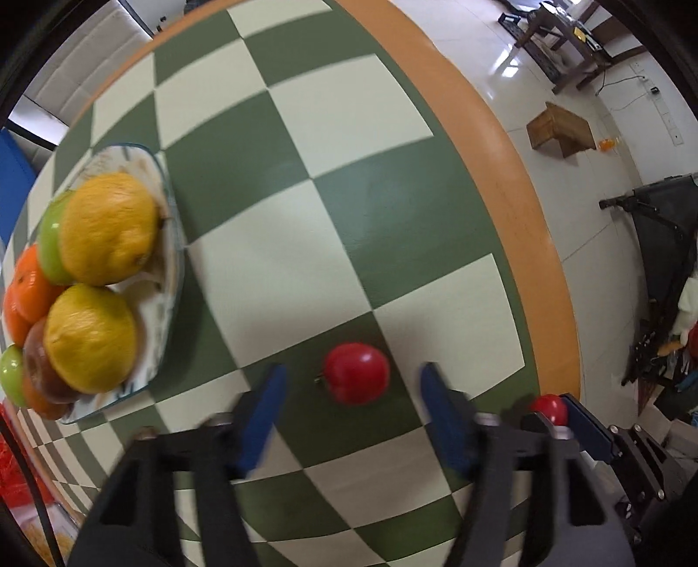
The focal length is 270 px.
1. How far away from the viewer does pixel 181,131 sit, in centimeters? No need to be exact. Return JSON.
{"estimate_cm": 13}
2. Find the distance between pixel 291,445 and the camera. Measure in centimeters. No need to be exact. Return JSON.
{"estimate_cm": 14}
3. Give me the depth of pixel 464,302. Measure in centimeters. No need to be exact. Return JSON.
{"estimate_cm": 14}
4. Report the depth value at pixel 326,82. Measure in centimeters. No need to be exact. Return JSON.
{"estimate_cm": 13}
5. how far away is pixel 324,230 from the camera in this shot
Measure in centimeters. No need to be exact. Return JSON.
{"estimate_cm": 13}
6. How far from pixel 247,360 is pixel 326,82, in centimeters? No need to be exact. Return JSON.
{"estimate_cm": 17}
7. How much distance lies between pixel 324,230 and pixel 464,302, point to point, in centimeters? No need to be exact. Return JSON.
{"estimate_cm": 8}
